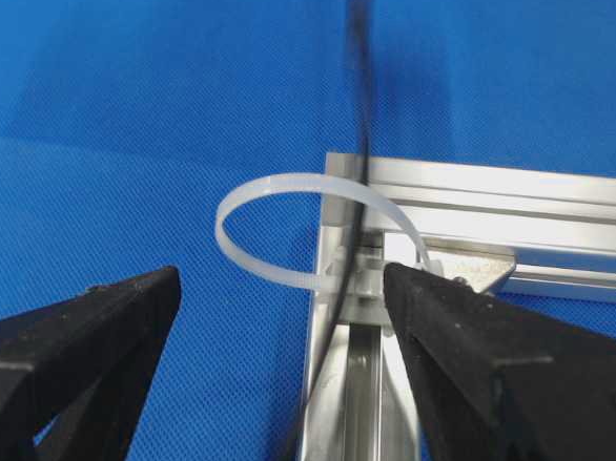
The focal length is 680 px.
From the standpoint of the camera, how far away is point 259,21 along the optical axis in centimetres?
29.7

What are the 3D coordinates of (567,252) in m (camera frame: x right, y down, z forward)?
(0.074, 0.006, 0.197)

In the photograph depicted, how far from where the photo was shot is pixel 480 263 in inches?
7.81

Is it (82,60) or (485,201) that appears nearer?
(485,201)

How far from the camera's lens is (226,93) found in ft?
0.89

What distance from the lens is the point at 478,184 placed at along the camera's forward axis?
8.18 inches

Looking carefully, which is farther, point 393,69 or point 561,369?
point 393,69

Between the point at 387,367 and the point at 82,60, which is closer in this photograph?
the point at 387,367

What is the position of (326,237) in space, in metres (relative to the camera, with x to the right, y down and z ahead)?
(0.005, 0.002, 0.197)

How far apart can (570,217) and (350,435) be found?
0.303ft

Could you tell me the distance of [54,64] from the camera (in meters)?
0.28

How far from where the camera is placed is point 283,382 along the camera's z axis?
0.666 feet

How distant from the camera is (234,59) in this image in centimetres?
28.2

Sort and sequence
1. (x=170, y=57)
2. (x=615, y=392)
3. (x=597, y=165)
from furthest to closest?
1. (x=170, y=57)
2. (x=597, y=165)
3. (x=615, y=392)

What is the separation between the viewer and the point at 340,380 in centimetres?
17.6

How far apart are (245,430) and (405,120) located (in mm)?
135

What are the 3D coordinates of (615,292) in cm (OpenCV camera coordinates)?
(9.4, 1.9, 21.0)

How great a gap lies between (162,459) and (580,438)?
0.14 metres

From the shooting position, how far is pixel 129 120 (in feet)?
0.86

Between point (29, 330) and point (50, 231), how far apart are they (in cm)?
14.4

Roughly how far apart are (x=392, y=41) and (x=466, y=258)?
0.424 feet

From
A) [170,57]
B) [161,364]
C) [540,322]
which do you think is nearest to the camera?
[540,322]

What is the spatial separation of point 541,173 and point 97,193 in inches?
5.84
